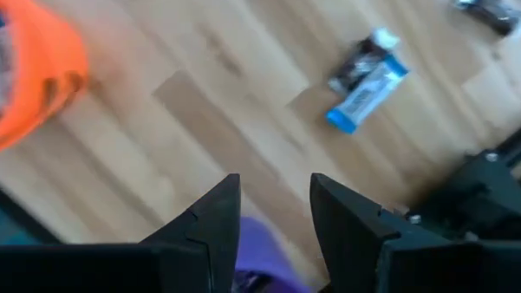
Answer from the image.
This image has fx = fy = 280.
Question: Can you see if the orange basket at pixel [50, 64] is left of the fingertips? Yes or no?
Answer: Yes

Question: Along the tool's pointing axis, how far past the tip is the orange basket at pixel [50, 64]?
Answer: 104 mm

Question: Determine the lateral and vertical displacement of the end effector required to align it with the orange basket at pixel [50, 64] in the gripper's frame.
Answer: 152 mm left / 35 mm up

